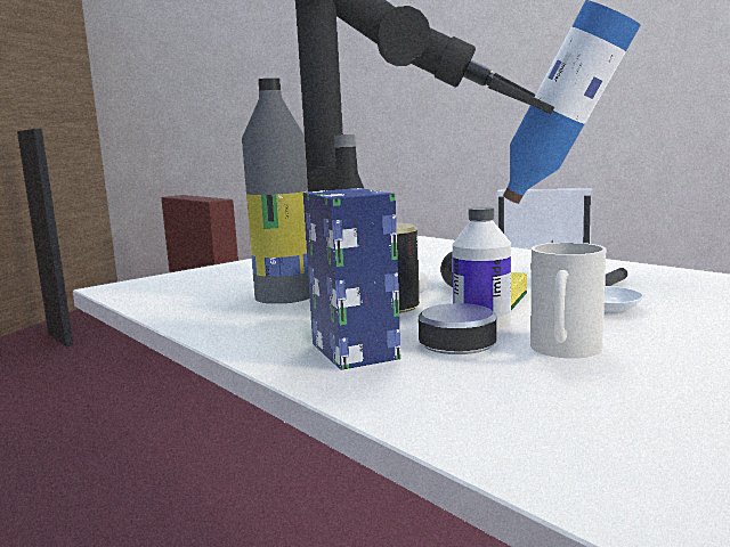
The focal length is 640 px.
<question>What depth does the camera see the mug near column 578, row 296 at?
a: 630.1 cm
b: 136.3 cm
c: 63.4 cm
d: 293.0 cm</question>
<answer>c</answer>
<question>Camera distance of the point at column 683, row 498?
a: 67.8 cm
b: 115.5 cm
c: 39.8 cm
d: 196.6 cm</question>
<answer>c</answer>
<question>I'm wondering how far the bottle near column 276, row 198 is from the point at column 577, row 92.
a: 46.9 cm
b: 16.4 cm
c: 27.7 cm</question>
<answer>a</answer>
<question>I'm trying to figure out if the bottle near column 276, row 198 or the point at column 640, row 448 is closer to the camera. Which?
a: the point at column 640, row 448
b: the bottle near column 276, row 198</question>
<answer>a</answer>
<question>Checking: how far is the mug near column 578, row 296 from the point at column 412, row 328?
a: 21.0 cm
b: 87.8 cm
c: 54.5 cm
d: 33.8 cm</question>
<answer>a</answer>
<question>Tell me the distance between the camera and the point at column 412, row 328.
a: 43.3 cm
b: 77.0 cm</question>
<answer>b</answer>
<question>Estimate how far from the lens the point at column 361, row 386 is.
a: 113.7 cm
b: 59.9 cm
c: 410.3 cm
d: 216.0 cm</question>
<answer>b</answer>
